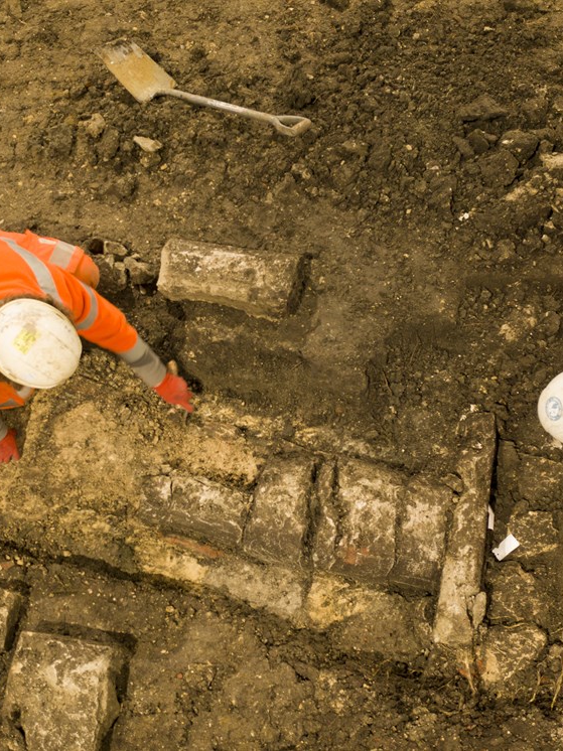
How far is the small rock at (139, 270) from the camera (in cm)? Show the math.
Opposite edges: (124, 268), (156, 268)
Actual size ≈ 18.3 cm
Size in pixels = 156 - 124 = 32 px
Focal length ≈ 680 px
Distance = focal length · actual size / size in pixels = 680 · 18.3 / 32 = 388.9 cm
